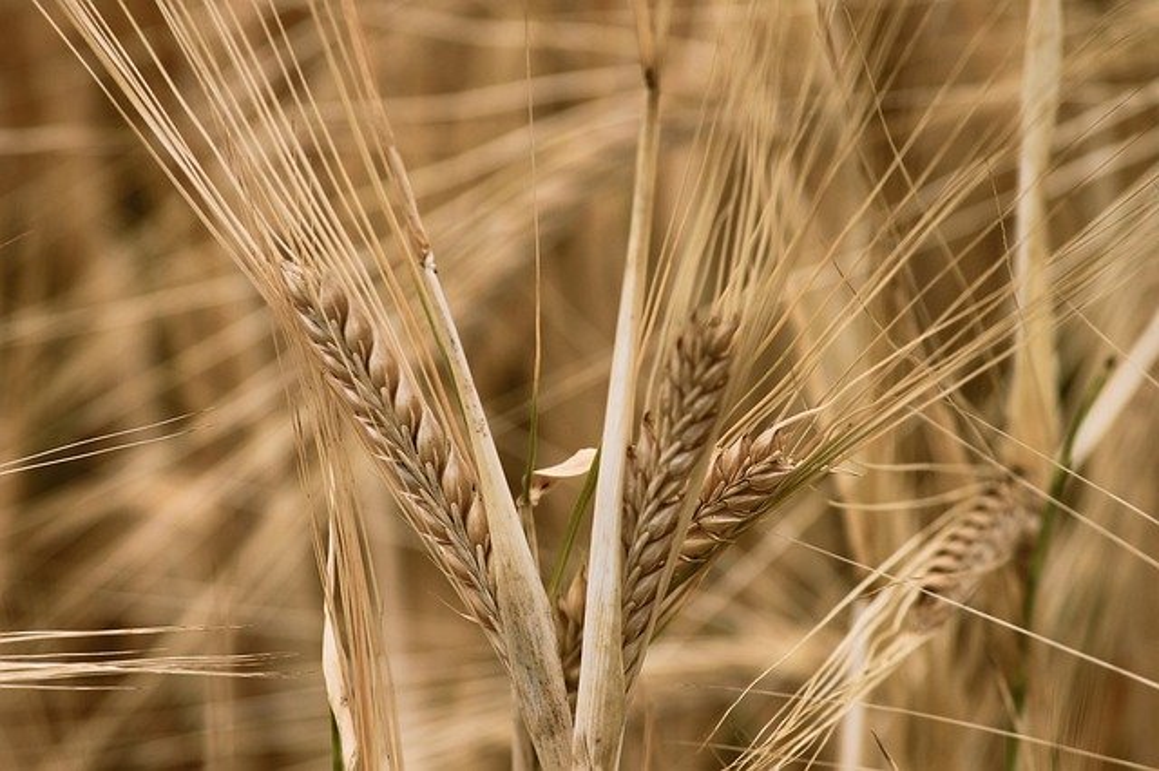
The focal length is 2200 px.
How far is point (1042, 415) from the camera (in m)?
0.52
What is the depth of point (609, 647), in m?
0.39
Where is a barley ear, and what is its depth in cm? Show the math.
Pixel: (667, 473)
Endpoints: (627, 686), (707, 321)
Apparent size = sqrt((707 - 627)^2 + (686 - 321)^2) = 374 px
Real size: about 6.5 cm
Depth = focal length * real size / apparent size = 2200 * 6.5 / 374 = 38.2 cm
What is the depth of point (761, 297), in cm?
38.2
